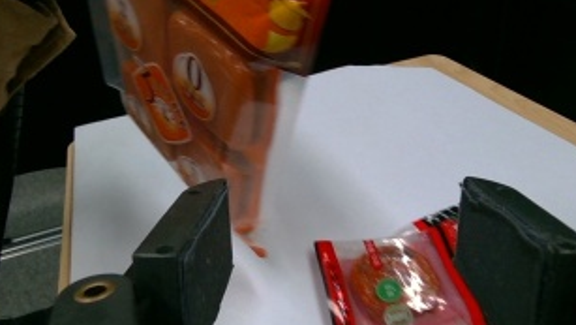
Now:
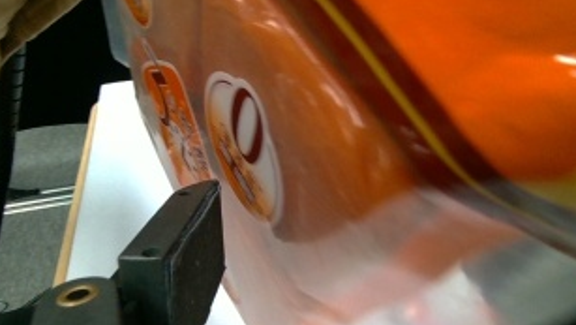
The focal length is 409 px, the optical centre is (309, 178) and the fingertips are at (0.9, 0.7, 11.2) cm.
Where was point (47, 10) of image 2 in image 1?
[45, 54]
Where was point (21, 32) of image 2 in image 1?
[25, 73]
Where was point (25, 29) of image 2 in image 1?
[28, 69]
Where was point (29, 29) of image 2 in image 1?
[31, 69]
